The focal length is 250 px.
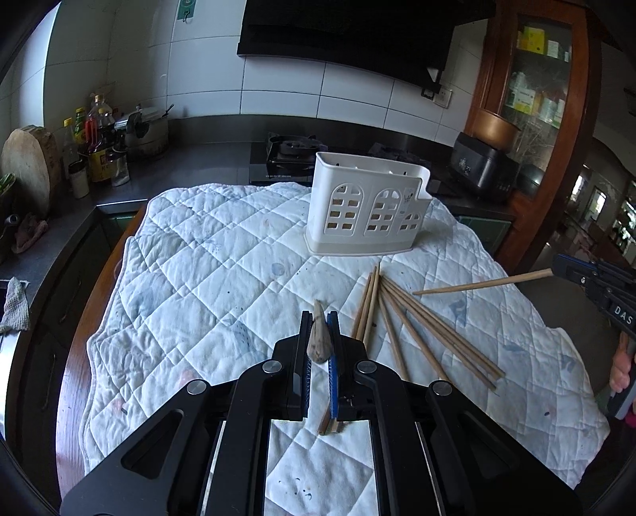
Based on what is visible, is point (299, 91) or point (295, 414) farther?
point (299, 91)

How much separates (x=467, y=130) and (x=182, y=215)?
4.676ft

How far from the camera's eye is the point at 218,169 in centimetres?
64.7

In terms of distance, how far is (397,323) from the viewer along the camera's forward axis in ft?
0.959

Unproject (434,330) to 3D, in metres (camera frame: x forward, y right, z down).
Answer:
(0.286, 0.149, 0.096)

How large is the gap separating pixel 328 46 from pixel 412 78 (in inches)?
15.62

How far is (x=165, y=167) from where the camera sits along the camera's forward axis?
2.064ft

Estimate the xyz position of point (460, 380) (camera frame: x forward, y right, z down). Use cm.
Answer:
(23.2, 16.8, 14.9)

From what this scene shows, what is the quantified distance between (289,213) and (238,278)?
0.599 ft

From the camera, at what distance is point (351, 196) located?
31.9 cm

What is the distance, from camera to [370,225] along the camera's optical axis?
35.8cm

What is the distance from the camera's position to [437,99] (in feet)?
3.117

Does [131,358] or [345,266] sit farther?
[345,266]

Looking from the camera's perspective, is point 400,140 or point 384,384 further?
point 400,140

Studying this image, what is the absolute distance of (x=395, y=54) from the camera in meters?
0.735

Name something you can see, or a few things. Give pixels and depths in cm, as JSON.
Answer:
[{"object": "loose chopsticks", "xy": [415, 333], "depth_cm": 27.7}, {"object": "quilt", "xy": [207, 270], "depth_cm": 31.3}]

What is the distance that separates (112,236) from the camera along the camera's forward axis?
0.499 meters

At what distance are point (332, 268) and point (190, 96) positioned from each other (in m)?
0.945
